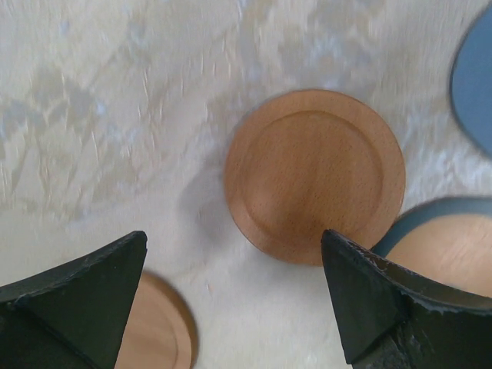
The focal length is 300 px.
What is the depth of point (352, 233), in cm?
15.1
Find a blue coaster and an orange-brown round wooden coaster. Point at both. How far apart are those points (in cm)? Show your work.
Blue coaster: at (472, 68), depth ≈ 13.0 cm
Orange-brown round wooden coaster: at (315, 164), depth ≈ 15.0 cm
Difference across the image ≈ 7.7 cm
Depth difference = 15.0 - 13.0 = 2.0 cm
Straight-line distance = √(difference across the image² + depth difference²) = √(7.7² + 2.0²) = 8.0 cm
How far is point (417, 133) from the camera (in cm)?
14.1
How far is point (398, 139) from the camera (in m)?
0.143
